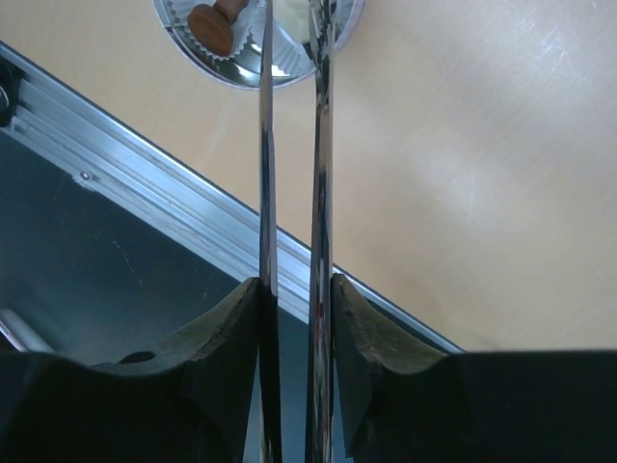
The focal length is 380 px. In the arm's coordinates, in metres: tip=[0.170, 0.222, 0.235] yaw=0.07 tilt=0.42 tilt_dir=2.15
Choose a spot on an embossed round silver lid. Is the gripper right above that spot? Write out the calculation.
Embossed round silver lid: at (236, 71)
Where the gripper would land: (355, 140)
Gap right in the picture ≈ -0.083 m
Gap up in the picture ≈ 0.059 m
Picture right, in the arm's axes = (cos(yaw), sin(yaw)) = (cos(0.07), sin(0.07)) = (0.998, 0.070)
Picture up, in the arm's axes = (-sin(yaw), cos(yaw)) = (-0.070, 0.998)
Move = gap right · picture right + gap up · picture up = -0.083 · (0.998, 0.070) + 0.059 · (-0.070, 0.998) = (-0.087, 0.053) m
Target = tip + move = (0.170, 0.222) + (-0.087, 0.053) = (0.083, 0.275) m
Distance to move = √((-0.087)² + 0.053²) = 0.102 m
Lined up (within 0.02 m)? 0.102 ≥ 0.02, so no
